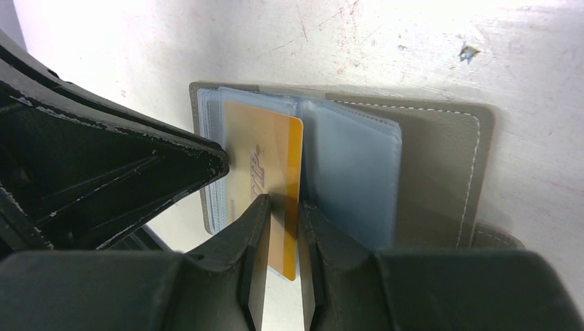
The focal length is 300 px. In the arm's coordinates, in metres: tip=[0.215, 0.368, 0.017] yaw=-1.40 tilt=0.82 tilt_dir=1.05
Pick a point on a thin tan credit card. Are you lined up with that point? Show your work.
Thin tan credit card: pixel (262, 132)
Where the gripper would land if it went straight down: (283, 201)
Gap right in the image ~ -0.010 m
Gap up in the image ~ 0.034 m
Image right, in the arm's axes = (cos(yaw), sin(yaw)) = (cos(-1.40), sin(-1.40)) = (0.170, -0.985)
Image up, in the arm's axes = (-sin(yaw), cos(yaw)) = (0.985, 0.170)
Move = gap right * image right + gap up * image up = -0.010 * (0.170, -0.985) + 0.034 * (0.985, 0.170) = (0.032, 0.016) m
Goal = tip + move = (0.215, 0.368) + (0.032, 0.016) = (0.247, 0.384) m
Distance to move = sqrt(0.032**2 + 0.016**2) = 0.036 m
Lined up (within 0.02 m)? 0.036 >= 0.02, so no
